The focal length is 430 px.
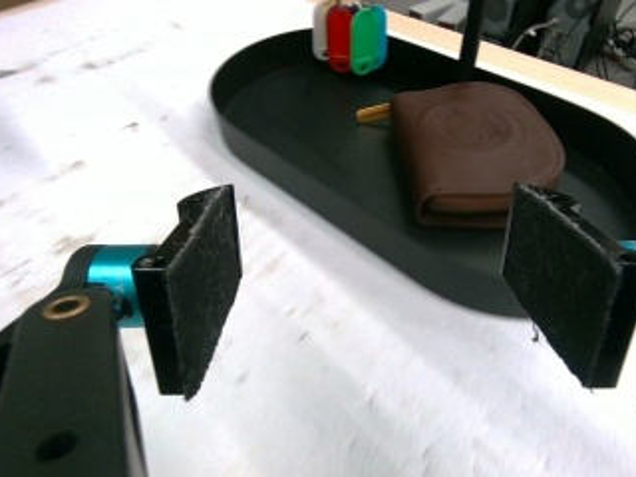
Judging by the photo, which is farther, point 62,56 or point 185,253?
point 62,56

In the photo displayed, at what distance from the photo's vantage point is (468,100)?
267 millimetres

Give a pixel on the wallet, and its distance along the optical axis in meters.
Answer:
[472, 150], 0.234 meters

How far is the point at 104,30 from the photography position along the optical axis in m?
0.45

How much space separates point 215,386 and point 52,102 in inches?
11.86

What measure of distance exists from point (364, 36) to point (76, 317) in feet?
0.98

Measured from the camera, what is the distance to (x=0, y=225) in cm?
26.5

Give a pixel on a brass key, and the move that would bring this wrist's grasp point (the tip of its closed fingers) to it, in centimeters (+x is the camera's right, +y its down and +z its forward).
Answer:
(374, 112), offset (2.7, -9.8, 19.3)

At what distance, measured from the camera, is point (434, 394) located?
0.18 metres

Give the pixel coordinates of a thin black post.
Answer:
(470, 34)

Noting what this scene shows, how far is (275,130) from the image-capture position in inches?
12.24

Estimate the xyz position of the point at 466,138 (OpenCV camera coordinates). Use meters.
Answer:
(0.084, -0.057, 0.241)

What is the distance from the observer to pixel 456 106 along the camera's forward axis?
263mm

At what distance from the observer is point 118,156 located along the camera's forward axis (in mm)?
304

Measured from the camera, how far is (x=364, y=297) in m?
0.21

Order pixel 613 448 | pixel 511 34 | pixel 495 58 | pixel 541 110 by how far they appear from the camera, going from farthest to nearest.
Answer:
pixel 511 34
pixel 495 58
pixel 541 110
pixel 613 448

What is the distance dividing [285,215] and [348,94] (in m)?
0.13

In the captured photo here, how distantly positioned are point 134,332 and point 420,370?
0.13 m

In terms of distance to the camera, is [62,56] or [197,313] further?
[62,56]

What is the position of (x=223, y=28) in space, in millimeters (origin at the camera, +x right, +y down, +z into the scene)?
(-94, -211, 437)
